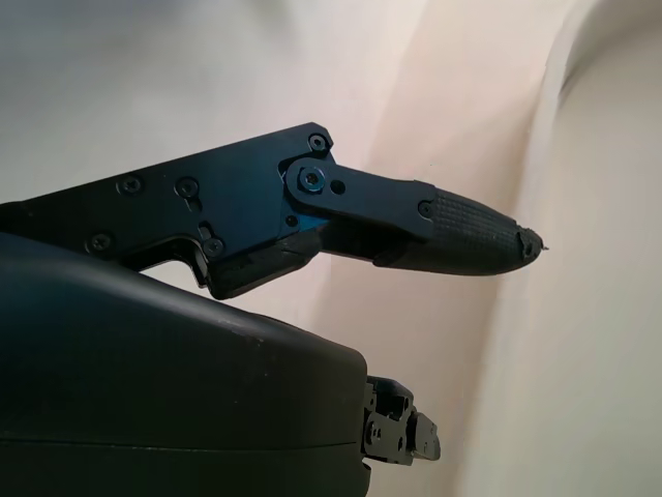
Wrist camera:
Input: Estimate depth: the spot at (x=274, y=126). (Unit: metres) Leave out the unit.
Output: 0.40
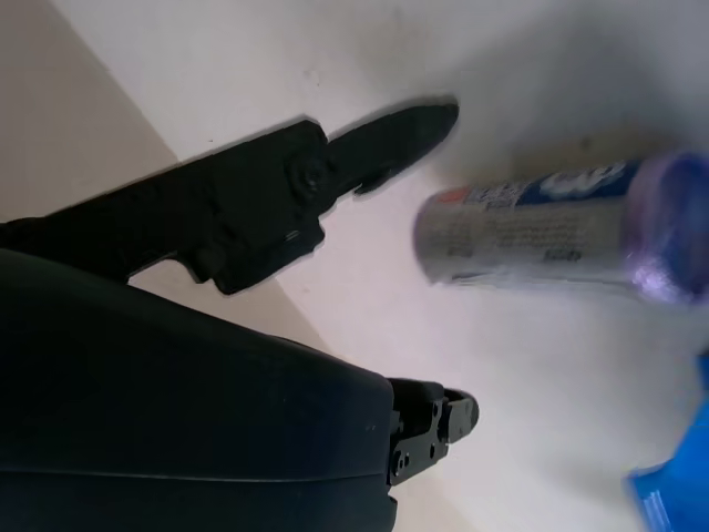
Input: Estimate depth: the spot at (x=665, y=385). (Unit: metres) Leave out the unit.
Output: 0.22
